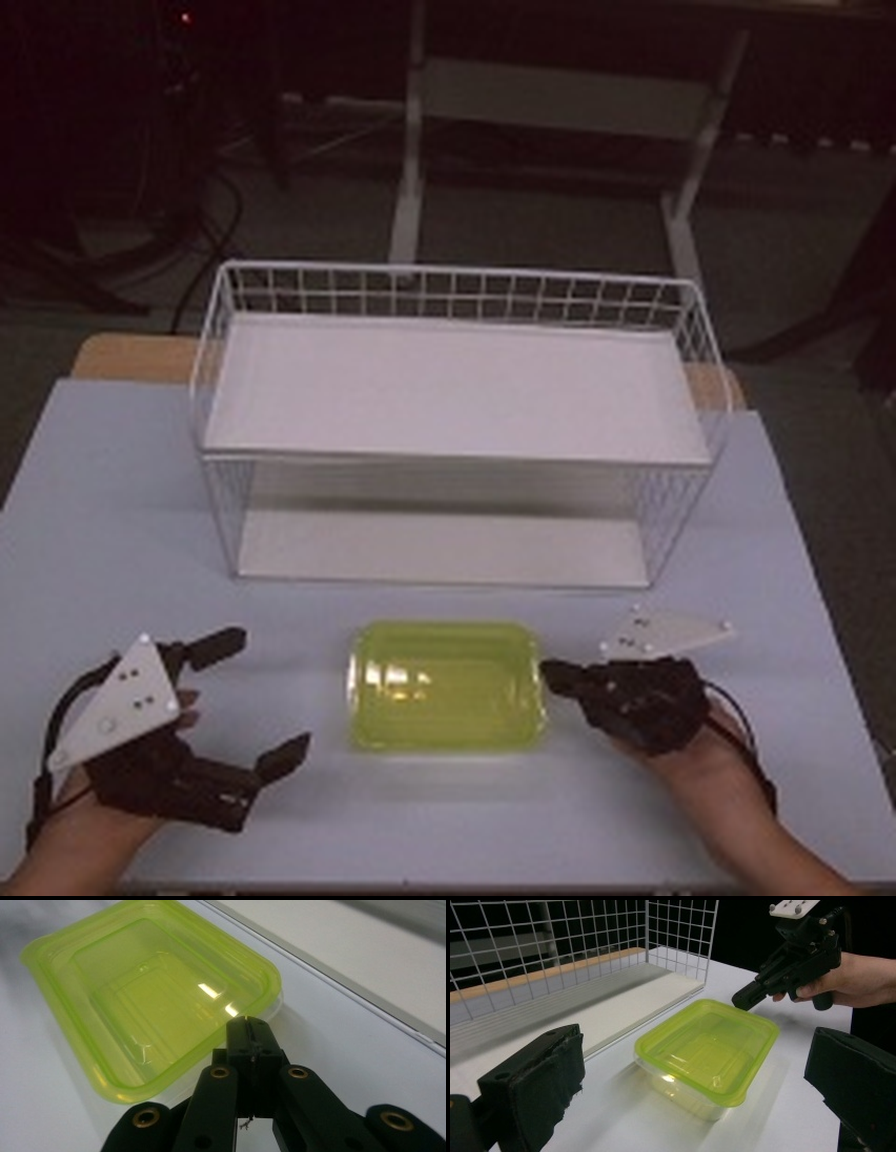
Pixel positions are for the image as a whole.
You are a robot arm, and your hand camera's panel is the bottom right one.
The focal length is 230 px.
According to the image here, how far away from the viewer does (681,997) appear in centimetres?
40.0

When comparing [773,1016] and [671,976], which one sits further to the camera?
[671,976]

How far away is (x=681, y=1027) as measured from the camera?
0.29m

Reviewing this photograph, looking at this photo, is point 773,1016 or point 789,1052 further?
point 773,1016

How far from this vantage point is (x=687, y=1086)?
0.20 metres

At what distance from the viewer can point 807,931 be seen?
0.25m

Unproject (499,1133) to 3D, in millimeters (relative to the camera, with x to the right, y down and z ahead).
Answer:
(-44, 27, 57)

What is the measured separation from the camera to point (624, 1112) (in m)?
0.21

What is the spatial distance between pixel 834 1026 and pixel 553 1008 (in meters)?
0.44

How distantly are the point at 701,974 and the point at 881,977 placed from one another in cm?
30.6

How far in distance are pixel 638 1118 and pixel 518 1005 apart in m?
0.25

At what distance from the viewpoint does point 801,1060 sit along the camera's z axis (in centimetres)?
29.7

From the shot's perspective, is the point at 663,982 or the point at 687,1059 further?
the point at 663,982

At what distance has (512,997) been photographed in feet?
1.10

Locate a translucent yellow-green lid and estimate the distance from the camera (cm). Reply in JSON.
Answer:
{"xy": [710, 1047], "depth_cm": 29.6}

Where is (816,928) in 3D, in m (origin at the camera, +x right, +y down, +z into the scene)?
(0.156, -0.106, 0.246)

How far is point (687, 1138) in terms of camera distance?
0.20 meters

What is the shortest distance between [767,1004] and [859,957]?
15.8 centimetres
